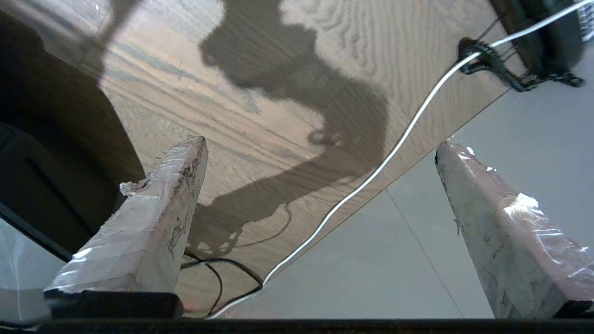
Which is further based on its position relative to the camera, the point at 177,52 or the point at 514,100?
the point at 514,100

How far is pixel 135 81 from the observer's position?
0.433 m

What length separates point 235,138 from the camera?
0.532 meters

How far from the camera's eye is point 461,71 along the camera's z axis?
53.3 cm

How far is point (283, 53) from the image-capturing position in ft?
1.489

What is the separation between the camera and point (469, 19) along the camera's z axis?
18.84 inches

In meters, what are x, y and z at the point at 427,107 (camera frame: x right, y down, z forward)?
(0.245, -0.119, 0.573)

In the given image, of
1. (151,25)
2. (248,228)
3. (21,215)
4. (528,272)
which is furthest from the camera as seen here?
(248,228)

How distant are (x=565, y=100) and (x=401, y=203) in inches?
13.47

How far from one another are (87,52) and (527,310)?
50.5 centimetres

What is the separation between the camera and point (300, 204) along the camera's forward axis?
68.0cm

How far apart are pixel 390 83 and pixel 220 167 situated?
345mm

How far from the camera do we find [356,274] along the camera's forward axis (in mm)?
677

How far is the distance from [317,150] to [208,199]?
24.5 cm

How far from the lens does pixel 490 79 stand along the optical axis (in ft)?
1.839

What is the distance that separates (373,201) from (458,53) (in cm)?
36.6

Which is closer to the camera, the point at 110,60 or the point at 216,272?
the point at 110,60

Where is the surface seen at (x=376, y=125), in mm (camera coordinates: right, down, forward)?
(148, -86, 578)

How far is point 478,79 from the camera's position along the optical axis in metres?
0.555

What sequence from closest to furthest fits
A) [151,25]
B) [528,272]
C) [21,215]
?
[528,272] < [21,215] < [151,25]

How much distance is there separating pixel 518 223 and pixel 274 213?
0.620 m

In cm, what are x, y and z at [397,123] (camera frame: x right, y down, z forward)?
(19.2, -9.1, 58.5)

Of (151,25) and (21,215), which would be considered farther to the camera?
(151,25)
